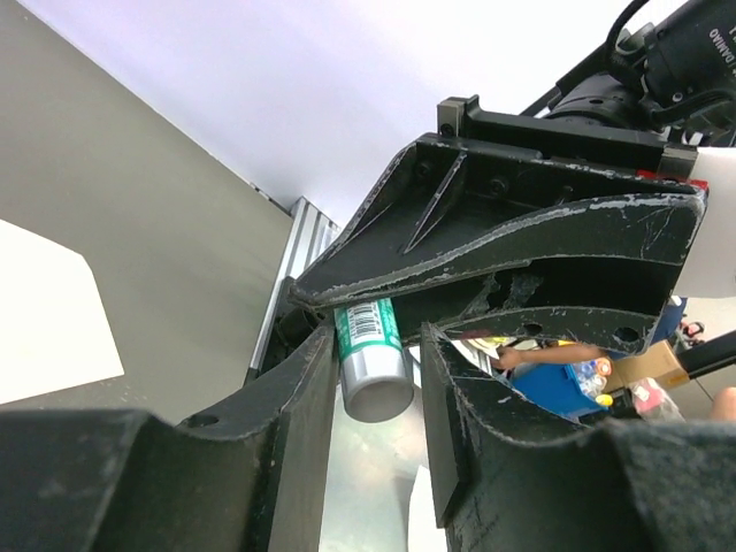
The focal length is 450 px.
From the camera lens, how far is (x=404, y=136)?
0.76m

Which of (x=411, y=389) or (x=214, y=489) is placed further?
(x=411, y=389)

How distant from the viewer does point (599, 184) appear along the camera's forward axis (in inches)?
5.42

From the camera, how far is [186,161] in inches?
26.11

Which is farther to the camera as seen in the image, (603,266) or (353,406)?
(603,266)

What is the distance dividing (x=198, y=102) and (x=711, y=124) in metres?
0.72

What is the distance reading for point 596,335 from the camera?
0.16m

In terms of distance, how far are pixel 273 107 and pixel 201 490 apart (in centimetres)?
75.6

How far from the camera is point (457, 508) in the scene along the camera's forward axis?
85 millimetres

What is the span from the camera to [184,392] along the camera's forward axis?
47.4cm

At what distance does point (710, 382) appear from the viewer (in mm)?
3948

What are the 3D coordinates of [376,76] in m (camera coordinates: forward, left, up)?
(0.688, -0.004, 0.308)

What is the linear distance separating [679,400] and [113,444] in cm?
496.2

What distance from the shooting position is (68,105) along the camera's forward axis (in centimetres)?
55.3

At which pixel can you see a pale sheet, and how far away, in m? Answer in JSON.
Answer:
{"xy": [46, 312], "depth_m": 0.410}

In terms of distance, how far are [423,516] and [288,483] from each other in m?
0.63

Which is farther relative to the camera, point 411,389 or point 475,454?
point 411,389

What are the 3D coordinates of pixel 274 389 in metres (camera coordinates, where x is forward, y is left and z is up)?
(0.090, 0.020, -0.022)
